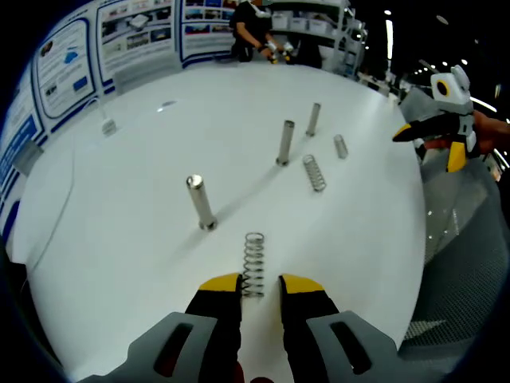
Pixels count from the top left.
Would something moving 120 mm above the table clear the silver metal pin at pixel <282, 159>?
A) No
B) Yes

B

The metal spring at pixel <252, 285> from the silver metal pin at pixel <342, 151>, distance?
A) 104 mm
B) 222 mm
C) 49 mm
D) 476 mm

B

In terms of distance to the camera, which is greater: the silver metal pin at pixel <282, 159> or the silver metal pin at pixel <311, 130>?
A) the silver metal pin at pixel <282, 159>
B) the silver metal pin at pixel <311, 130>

B

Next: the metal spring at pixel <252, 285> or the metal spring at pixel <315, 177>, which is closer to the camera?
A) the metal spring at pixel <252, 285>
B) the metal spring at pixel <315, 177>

A

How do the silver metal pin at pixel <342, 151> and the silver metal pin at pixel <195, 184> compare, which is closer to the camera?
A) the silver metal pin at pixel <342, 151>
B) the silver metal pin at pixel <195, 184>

B

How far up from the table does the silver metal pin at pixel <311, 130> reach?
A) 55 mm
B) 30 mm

A

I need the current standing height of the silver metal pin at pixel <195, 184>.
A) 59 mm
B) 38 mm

A

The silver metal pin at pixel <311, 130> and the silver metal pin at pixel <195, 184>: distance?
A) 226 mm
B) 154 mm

A

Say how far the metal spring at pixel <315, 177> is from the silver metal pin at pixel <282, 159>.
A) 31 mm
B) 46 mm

B

